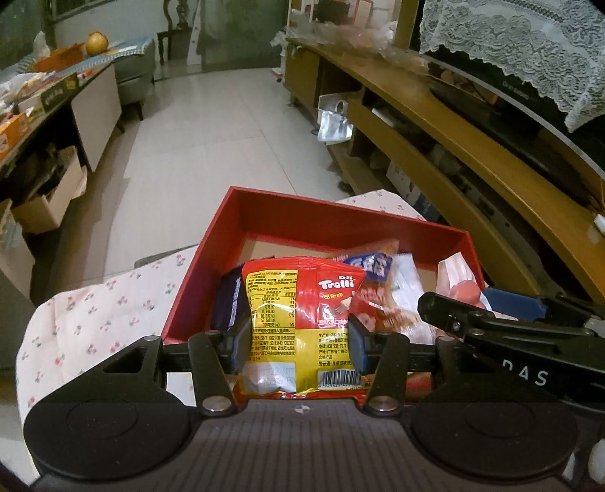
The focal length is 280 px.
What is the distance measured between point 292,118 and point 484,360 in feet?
4.63

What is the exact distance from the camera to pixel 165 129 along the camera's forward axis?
1158 millimetres

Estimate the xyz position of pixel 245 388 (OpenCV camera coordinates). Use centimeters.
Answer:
(-2.9, 6.9, 13.1)

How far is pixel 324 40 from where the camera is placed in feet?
2.68

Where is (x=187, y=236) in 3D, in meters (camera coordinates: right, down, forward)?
(-0.313, -0.049, 0.732)

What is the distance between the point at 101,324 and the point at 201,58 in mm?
2568

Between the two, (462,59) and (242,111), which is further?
(242,111)

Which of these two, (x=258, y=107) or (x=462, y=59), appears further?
(x=258, y=107)

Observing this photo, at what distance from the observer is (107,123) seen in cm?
86.0

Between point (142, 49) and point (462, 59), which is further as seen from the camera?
point (142, 49)

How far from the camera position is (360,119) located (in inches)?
25.59

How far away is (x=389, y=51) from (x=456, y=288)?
897mm

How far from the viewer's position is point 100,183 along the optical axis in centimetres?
85.1

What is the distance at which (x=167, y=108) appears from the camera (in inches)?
53.27

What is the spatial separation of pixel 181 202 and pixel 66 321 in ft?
2.10

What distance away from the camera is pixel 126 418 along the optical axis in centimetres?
4.7

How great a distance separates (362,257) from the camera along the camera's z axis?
0.968 feet

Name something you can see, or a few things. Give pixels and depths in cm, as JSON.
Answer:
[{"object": "flowered cloth", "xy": [95, 314], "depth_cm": 24.9}, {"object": "red box", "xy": [378, 218], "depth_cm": 30.7}, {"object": "red-and-yellow gummy bag", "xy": [299, 322], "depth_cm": 13.8}]
